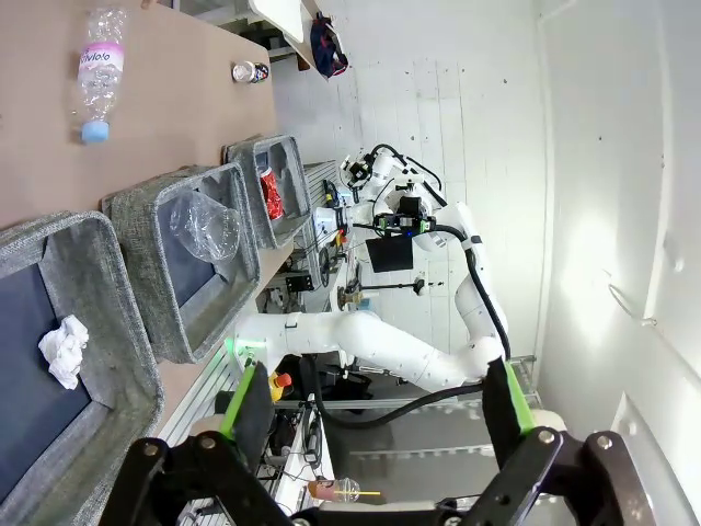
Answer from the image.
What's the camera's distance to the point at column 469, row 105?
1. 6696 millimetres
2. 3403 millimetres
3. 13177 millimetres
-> 2
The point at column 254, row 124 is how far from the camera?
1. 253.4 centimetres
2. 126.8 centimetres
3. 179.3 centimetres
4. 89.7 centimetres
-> 4
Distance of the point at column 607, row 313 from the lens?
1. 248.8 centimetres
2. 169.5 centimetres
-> 1
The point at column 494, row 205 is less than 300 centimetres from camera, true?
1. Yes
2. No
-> 2
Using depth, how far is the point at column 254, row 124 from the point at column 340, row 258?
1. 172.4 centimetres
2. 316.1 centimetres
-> 1
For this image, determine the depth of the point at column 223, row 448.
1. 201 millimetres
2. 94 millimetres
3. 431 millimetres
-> 2
